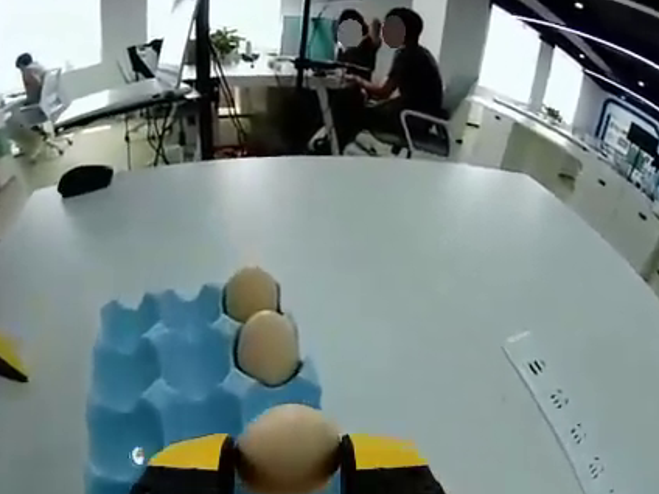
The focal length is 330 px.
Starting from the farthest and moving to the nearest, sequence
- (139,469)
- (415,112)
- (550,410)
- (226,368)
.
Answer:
1. (415,112)
2. (550,410)
3. (226,368)
4. (139,469)

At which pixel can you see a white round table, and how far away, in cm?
(437, 288), 33.5 cm

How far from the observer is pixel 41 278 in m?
0.251

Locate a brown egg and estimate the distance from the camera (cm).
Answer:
(288, 452), 9.1 cm

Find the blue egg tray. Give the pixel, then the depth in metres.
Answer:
(157, 396), 0.151 metres

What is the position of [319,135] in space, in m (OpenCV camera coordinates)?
(-0.055, -0.777, 2.199)

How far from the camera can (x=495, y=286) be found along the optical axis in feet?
1.168

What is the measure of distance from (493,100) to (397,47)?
393.9 centimetres

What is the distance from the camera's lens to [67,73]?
9.220ft

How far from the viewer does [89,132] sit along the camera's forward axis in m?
3.163

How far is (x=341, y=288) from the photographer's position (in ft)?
1.023

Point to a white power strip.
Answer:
(569,435)

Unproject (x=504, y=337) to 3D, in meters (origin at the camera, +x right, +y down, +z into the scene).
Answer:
(0.180, 0.086, 0.290)

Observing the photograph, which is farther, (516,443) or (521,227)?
(521,227)

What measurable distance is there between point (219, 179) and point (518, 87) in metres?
5.970

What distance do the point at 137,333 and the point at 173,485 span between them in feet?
0.577

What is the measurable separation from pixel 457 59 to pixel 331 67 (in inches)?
116.89

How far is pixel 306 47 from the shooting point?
1495mm

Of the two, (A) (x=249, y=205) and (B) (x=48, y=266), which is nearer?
(B) (x=48, y=266)

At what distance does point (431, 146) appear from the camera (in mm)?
1803

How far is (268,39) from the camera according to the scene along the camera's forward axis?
11.610ft
